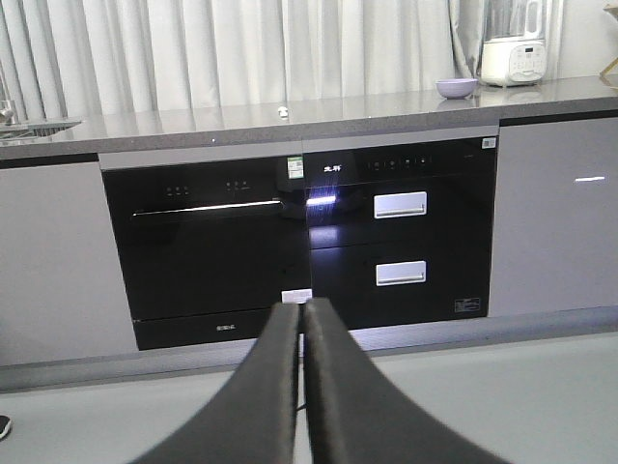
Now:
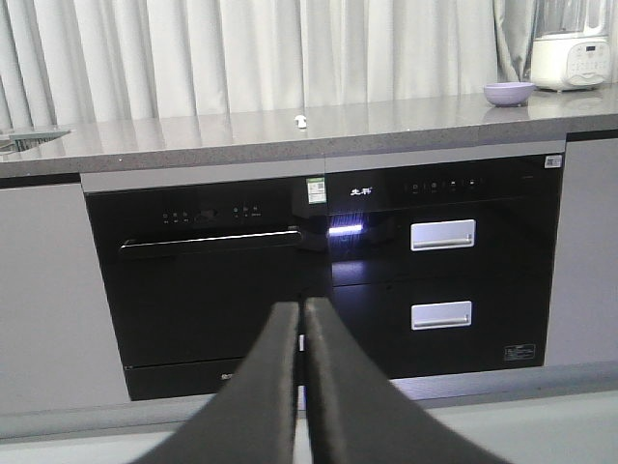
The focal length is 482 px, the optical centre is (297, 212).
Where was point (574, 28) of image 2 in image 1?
[516, 32]
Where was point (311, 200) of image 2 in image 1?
[291, 176]
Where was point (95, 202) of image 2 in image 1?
[110, 178]
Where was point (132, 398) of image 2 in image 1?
[140, 348]
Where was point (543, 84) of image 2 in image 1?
[490, 81]
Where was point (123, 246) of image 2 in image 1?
[134, 214]
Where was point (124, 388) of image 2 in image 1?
[133, 338]
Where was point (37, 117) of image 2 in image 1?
[49, 110]
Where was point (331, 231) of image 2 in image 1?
[309, 202]
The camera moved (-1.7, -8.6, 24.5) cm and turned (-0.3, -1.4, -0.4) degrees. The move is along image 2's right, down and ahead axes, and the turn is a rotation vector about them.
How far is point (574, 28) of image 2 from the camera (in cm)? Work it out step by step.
Match in image 1: (516, 32)
Lens distortion: small
Corrected for the turn = (516, 32) rotated by (0.3, 1.4, 0.4) degrees = (532, 29)
Shift in x = 532 - 574 = -42 px
Pixels from centre = 532 - 297 = 235 px
Depth = (focal length * move right - pixels from centre * move ahead) / shift = (482 * (-1.7) - 235 * 24.5) / (-42) = (-819.4 - 5757.5) / (-42) = -6576.9 / (-42) = 156.6 cm
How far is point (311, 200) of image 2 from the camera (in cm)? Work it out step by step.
Match in image 1: (291, 176)
Lens distortion: small
Corrected for the turn = (291, 176) rotated by (0.3, 1.4, 0.4) degrees = (303, 173)
Shift in y = 173 - 200 = -27 px
Pixels from centre = 173 - 212 = -39 px
Depth = (focal length * move down - pixels from centre * move ahead) / shift = (482 * (-8.6) - (-39) * 24.5) / (-27) = (-4145.2 - (-955.5)) / (-27) = -3189.7 / (-27) = 118.1 cm
